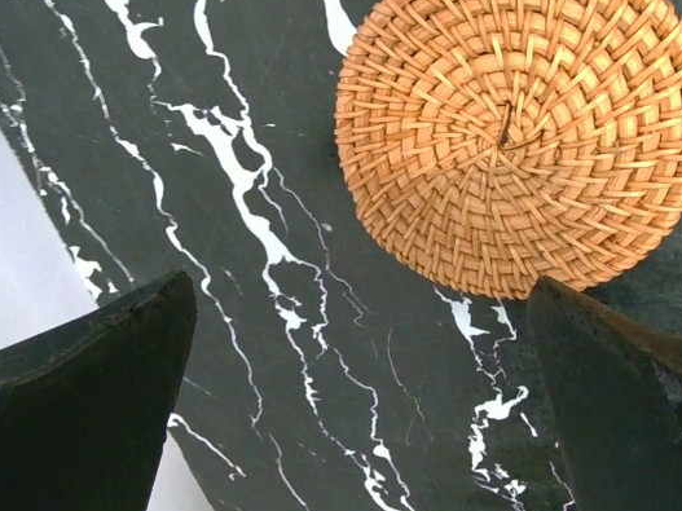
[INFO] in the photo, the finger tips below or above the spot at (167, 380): above
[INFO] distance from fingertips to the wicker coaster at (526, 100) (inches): 2.5
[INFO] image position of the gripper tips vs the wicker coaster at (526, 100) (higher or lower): lower
